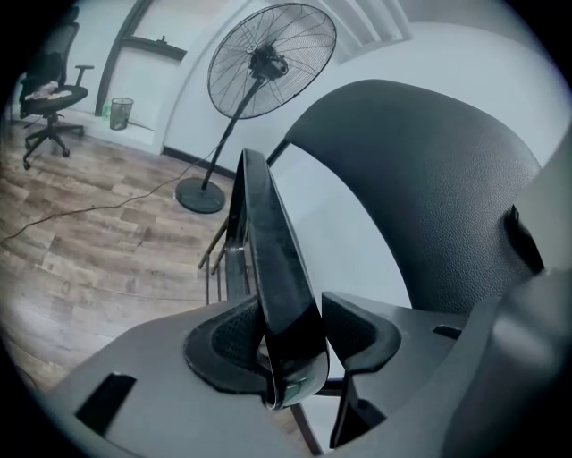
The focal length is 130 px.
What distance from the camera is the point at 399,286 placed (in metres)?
0.315

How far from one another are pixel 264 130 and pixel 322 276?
4.187 ft

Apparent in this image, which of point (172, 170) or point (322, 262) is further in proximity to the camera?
point (172, 170)

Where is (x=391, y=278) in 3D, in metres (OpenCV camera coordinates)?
(0.306, 0.150, 0.337)

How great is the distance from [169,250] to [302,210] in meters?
0.759

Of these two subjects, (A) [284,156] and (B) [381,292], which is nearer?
(B) [381,292]

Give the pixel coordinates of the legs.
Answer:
(236, 275)

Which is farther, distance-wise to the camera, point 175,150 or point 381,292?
point 175,150

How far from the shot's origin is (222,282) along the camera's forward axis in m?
0.694

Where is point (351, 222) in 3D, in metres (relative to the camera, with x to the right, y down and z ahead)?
(0.230, -0.024, 0.477)

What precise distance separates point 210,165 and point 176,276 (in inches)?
29.29

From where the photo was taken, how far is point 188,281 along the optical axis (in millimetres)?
579

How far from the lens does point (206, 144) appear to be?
39.56 inches

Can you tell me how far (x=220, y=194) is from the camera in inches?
42.41

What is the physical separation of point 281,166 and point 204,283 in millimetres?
893

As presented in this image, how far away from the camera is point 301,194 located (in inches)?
27.95

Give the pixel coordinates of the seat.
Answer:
(273, 259)

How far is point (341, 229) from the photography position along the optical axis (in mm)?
502

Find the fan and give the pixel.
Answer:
(268, 63)

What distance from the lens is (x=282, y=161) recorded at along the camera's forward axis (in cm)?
93.2
